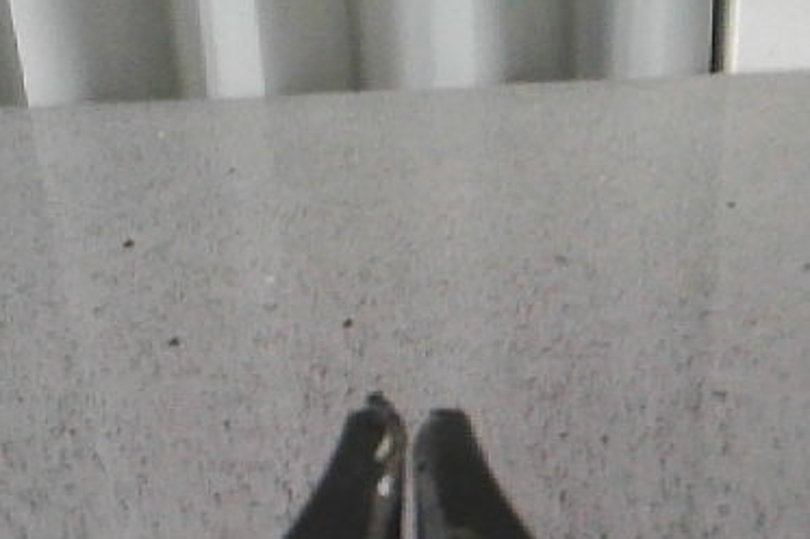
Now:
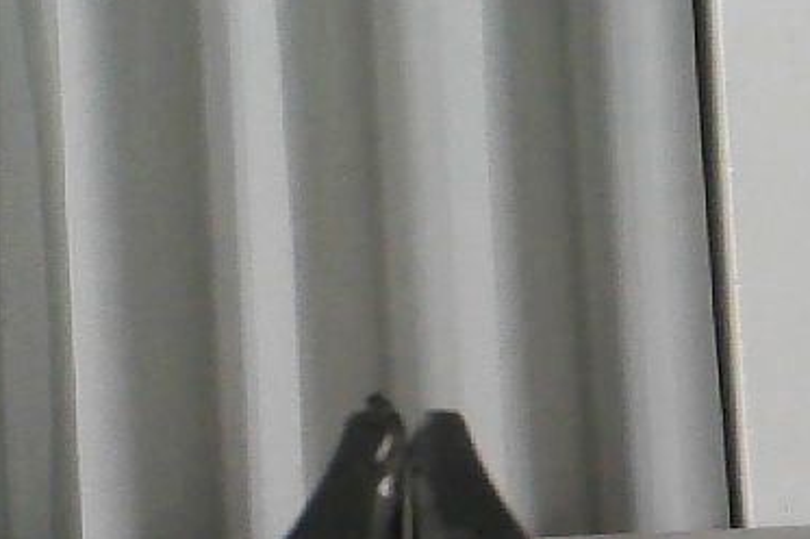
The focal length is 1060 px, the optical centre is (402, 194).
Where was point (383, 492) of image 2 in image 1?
on the gripper
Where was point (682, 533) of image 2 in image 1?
[658, 80]
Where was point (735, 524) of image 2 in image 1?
[715, 66]
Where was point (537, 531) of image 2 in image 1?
[507, 72]
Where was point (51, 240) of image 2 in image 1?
out of view
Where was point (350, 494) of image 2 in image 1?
on the gripper
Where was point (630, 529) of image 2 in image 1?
[603, 69]
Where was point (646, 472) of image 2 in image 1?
[627, 11]
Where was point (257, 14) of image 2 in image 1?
out of view
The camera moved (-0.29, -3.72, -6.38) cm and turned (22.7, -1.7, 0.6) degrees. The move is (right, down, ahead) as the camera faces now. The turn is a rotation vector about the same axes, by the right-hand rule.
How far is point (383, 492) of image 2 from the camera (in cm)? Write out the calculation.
In image 1: it moves with the camera, so can't triangulate
Depth by eye ≈ 9.3 cm
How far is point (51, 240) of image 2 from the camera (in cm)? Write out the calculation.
In image 1: out of view, so can't triangulate
Depth by eye ≈ 75.6 cm
